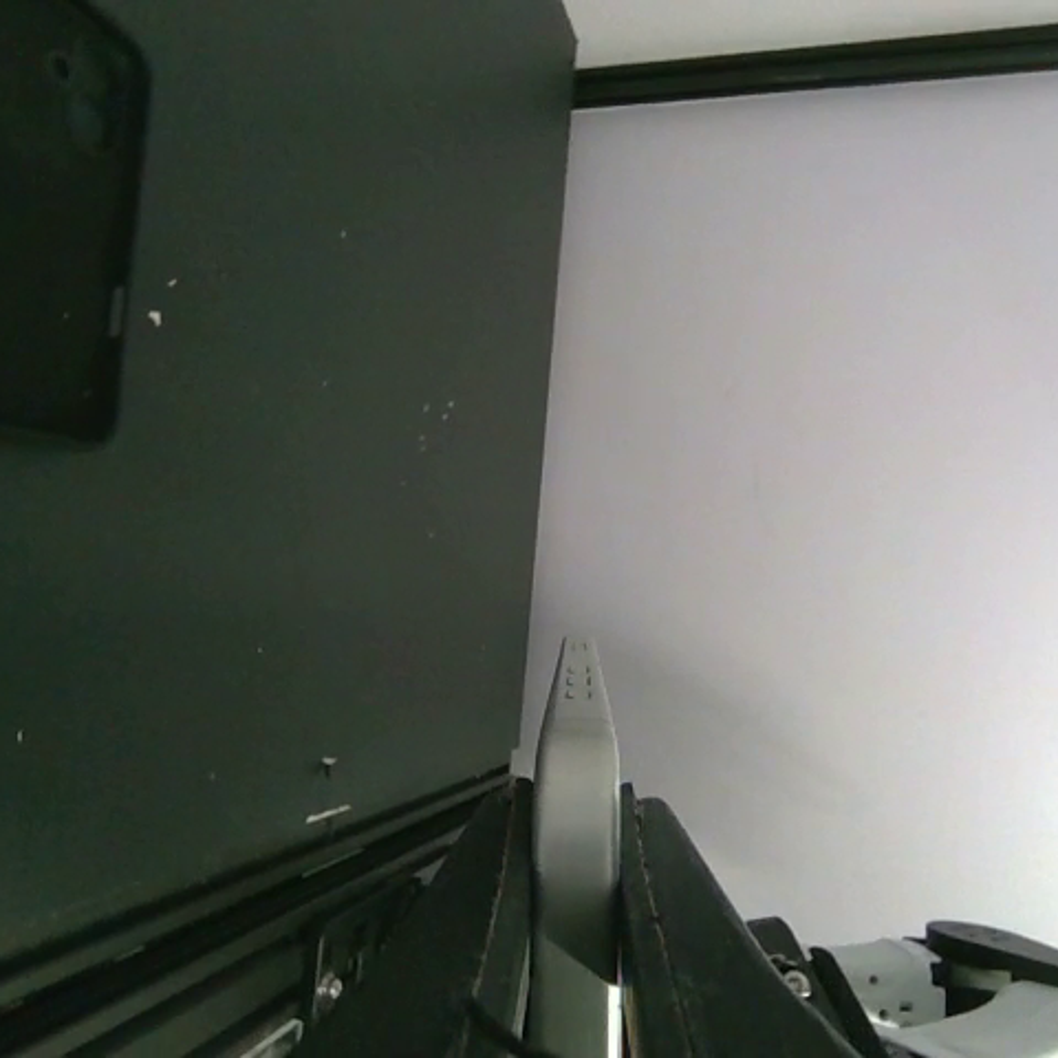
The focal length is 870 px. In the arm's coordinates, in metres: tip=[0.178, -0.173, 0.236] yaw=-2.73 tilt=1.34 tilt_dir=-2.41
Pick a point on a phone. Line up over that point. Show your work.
Phone: pixel (23, 210)
Where the gripper would land: left of the picture
Offset right in the picture ≈ 0.145 m
Offset up in the picture ≈ 0.112 m
Picture right, in the arm's axes = (cos(yaw), sin(yaw)) = (cos(-2.73), sin(-2.73)) = (-0.916, -0.400)
Picture up, in the arm's axes = (-sin(yaw), cos(yaw)) = (0.400, -0.916)
Move = offset right × picture right + offset up × picture up = 0.145 × (-0.916, -0.400) + 0.112 × (0.400, -0.916) = (-0.088, -0.161) m
Target = tip + move = (0.178, -0.173) + (-0.088, -0.161) = (0.090, -0.334) m
Length of the move = √((-0.088)² + (-0.161)²) = 0.183 m
Lined up to begin with (within 0.02 m)? 0.183 ≥ 0.02, so no
